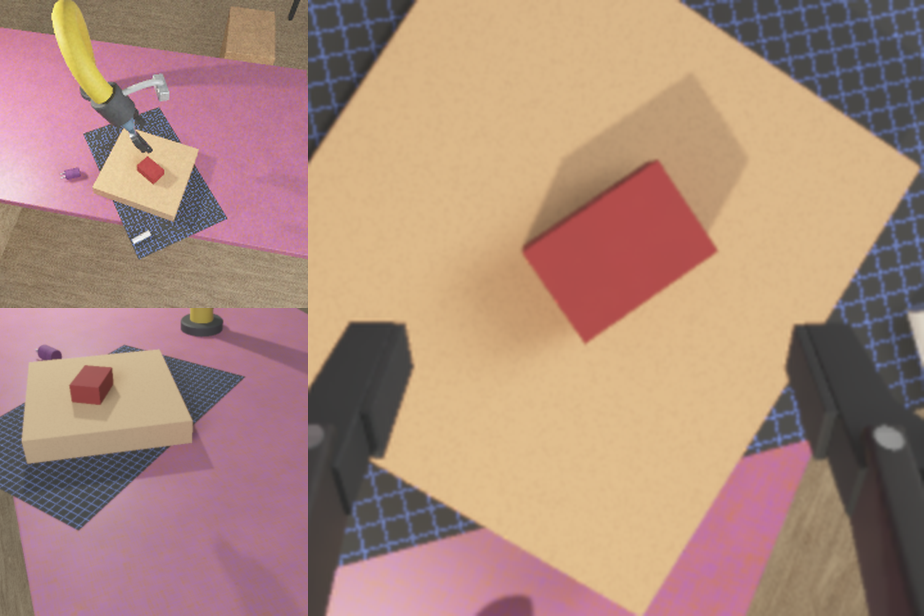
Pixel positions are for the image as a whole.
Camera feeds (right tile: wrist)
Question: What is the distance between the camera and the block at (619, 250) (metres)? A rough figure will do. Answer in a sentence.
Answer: The block at (619, 250) appears at a camera distance of 0.26 metres.

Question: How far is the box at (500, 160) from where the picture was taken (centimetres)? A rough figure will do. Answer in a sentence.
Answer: The box at (500, 160) lies at roughly 28 centimetres from the camera.

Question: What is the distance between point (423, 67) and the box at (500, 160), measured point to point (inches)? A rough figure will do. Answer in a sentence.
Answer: distance from point (423, 67) to the box at (500, 160) is roughly 2 inches

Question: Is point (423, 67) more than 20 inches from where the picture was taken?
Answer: no

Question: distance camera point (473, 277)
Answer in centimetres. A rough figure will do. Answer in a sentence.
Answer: Point (473, 277) sits 28 centimetres from the camera.

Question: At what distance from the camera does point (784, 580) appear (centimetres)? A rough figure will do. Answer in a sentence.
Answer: From the viewpoint of this photo, point (784, 580) is 140 centimetres away.

